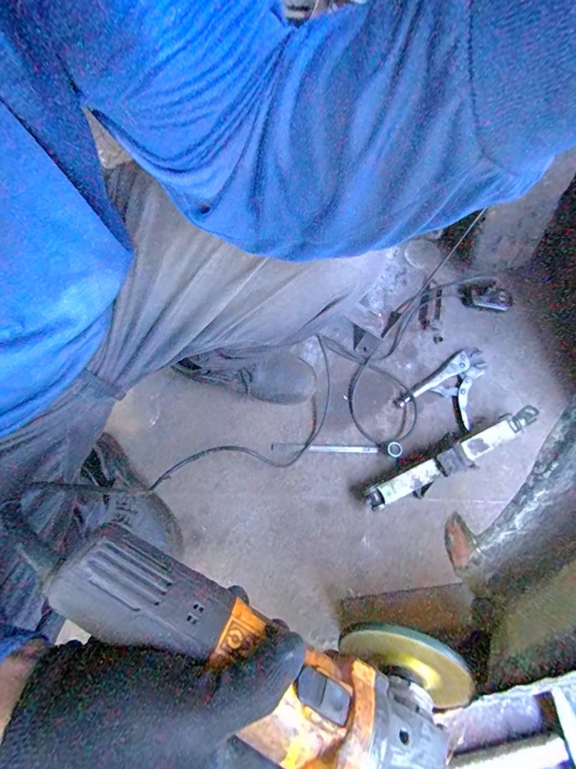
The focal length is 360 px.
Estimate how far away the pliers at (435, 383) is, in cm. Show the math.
Edge pixels: (480, 351), (456, 419)
True size parallel to the image plane ≈ 14.7 cm
Apparent size = √((480 - 456)² + (419 - 351)²) = 72 px
Depth = focal length × true size / apparent size = 360 × 14.7 / 72 = 73.5 cm
